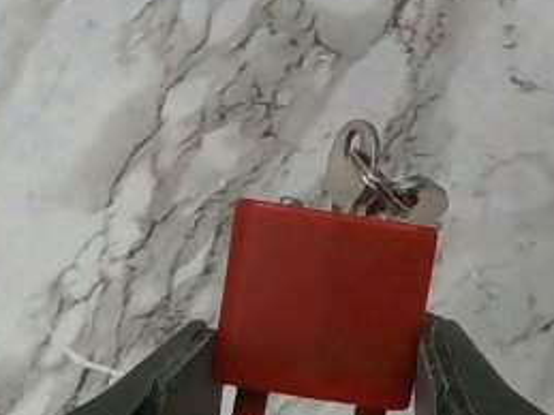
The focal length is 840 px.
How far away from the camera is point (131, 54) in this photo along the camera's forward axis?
1.084 feet

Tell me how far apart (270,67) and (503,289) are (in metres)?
0.120

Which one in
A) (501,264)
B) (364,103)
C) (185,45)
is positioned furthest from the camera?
(185,45)

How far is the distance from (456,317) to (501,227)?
0.035 meters

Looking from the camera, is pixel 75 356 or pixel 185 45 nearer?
pixel 75 356

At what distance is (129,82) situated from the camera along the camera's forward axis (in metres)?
0.326

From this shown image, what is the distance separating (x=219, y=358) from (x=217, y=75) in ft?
0.656

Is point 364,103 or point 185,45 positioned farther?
point 185,45

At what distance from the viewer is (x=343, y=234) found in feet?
0.429

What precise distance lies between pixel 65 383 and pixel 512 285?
0.152 metres

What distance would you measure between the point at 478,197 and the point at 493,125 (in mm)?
29

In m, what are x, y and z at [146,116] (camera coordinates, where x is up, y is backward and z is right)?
(0.033, -0.319, -0.048)

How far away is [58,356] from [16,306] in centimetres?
2.5

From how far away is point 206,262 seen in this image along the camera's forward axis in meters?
0.293

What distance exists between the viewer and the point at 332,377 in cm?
13.2

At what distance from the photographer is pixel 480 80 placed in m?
0.302

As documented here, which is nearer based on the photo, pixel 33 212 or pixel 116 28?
pixel 33 212

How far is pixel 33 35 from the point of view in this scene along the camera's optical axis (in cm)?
34.1

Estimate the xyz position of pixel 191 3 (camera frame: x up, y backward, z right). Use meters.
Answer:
(0.080, -0.335, -0.033)

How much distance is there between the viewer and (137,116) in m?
0.319

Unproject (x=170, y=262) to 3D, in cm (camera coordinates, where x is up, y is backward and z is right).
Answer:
(-1.9, -29.5, -3.6)

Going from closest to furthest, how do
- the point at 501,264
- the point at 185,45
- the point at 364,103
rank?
the point at 501,264, the point at 364,103, the point at 185,45

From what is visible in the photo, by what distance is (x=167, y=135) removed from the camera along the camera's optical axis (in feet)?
1.031
